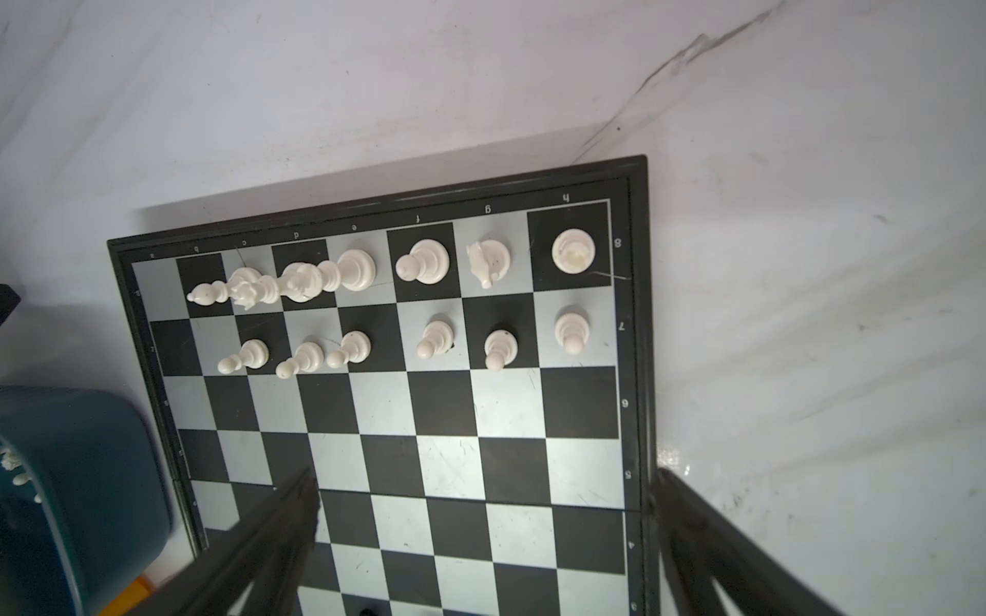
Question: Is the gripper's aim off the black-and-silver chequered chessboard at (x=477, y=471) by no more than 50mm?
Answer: Nope.

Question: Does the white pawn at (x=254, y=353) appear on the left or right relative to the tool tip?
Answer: Left.

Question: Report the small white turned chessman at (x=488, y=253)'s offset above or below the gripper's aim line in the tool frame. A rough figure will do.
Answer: Up 35mm.

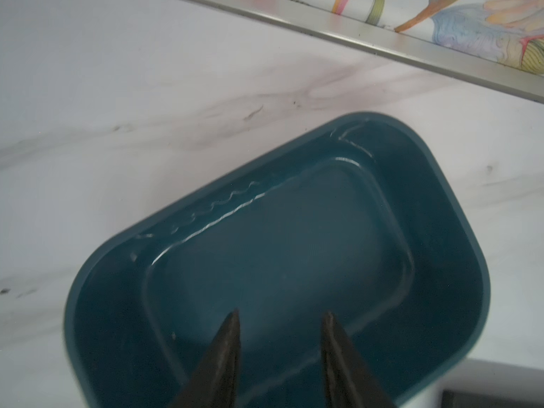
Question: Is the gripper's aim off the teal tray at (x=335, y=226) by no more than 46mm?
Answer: Nope.

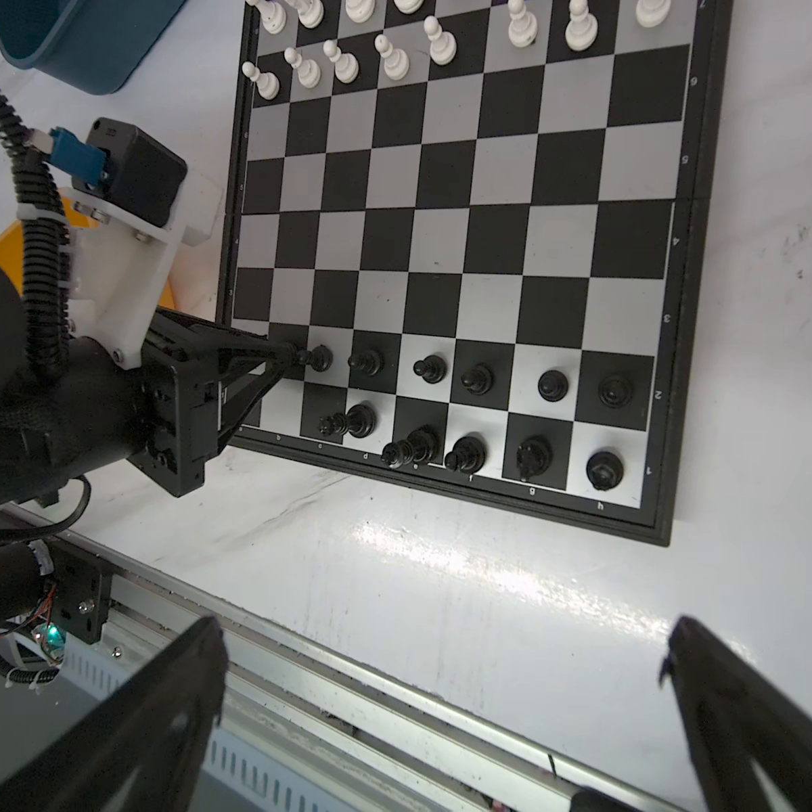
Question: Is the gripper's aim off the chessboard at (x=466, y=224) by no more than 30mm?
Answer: Nope.

